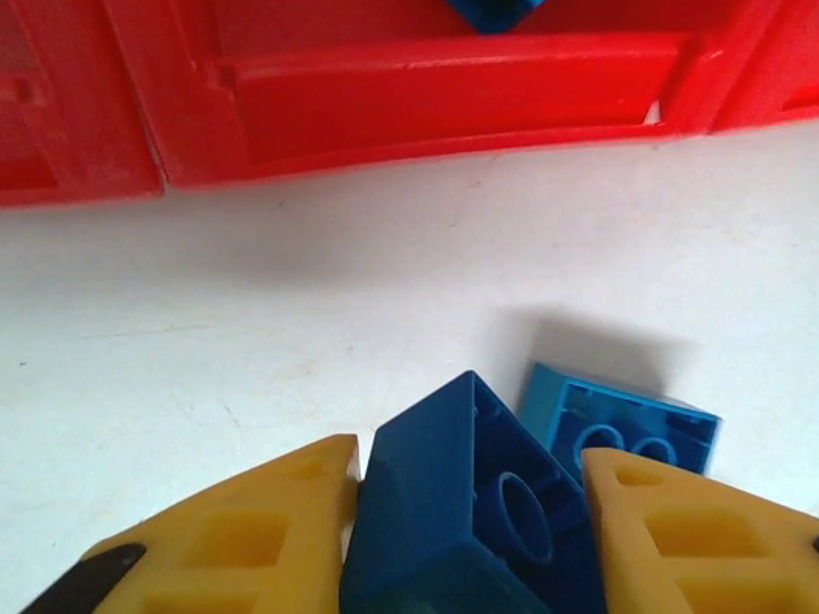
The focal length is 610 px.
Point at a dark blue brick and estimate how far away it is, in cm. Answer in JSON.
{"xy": [443, 523], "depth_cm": 6.5}
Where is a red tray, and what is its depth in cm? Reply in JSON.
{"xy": [435, 95], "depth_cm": 11.7}
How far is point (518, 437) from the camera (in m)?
0.09
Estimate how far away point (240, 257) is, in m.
0.15
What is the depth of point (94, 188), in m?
0.11
